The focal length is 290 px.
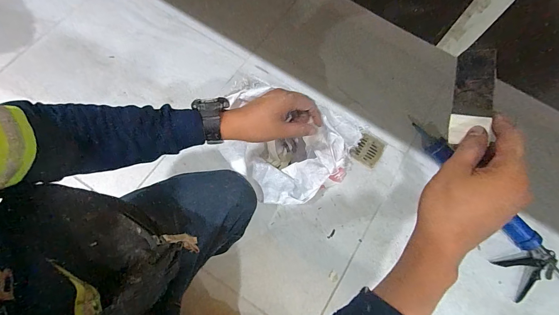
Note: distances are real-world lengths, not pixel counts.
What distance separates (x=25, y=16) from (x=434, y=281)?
139.2 cm

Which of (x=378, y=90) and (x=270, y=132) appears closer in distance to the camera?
(x=270, y=132)

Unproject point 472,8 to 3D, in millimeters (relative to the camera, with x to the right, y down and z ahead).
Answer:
(161, -124, 244)

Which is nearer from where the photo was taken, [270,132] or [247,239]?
[270,132]

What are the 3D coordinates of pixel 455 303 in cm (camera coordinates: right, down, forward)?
(46.3, 38.5, 76.8)

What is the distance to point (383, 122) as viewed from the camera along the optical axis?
0.935 meters

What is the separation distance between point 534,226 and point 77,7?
1.608 m

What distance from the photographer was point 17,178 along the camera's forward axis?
1.008ft

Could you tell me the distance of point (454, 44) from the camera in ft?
0.909

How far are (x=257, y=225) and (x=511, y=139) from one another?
0.641 meters

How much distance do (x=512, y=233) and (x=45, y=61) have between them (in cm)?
149.7

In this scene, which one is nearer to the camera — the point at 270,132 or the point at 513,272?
the point at 270,132

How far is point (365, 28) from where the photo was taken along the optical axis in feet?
3.327

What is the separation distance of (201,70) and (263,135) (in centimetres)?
62.8

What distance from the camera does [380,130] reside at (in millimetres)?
922

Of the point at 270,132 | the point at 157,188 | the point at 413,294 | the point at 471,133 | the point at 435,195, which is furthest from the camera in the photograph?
the point at 157,188

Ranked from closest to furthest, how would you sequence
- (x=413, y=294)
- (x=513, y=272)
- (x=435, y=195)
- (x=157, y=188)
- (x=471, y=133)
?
(x=413, y=294) → (x=435, y=195) → (x=471, y=133) → (x=157, y=188) → (x=513, y=272)

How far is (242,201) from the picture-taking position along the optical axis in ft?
1.896

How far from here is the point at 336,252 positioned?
2.584 feet

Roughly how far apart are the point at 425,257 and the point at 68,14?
4.226ft

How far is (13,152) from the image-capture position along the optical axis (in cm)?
29.1

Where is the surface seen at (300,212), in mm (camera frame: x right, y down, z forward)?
(58, 155, 825)

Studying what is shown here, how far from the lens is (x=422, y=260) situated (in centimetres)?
25.3
